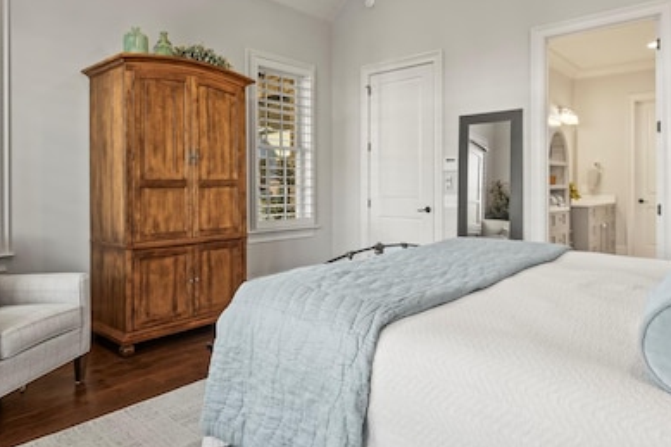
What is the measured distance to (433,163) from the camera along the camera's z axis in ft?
15.5

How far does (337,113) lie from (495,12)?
76.7 inches

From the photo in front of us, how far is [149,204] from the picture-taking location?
3324mm

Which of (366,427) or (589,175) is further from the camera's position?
(589,175)

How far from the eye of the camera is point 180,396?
266 centimetres

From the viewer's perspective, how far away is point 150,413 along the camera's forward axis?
8.01 feet

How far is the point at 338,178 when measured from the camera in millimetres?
5529

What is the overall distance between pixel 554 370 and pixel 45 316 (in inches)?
93.7

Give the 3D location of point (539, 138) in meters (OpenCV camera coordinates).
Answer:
(1.67, -0.71, 4.09)

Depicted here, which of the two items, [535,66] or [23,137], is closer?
[23,137]

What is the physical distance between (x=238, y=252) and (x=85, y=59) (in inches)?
74.5

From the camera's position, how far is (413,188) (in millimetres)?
4910

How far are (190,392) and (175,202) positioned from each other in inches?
54.3

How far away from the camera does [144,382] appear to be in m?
2.86

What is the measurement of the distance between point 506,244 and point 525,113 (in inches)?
74.7

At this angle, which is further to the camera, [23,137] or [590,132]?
[590,132]

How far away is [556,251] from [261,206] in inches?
118

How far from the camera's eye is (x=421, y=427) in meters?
1.15

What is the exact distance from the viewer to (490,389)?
3.53 ft

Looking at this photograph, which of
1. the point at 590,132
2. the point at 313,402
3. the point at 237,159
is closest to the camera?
the point at 313,402

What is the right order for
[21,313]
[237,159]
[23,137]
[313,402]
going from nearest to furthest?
1. [313,402]
2. [21,313]
3. [23,137]
4. [237,159]

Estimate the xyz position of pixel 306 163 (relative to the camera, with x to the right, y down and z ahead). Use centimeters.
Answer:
(-33, -68, 529)

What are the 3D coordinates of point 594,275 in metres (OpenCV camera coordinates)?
(1.06, 0.21, 2.08)
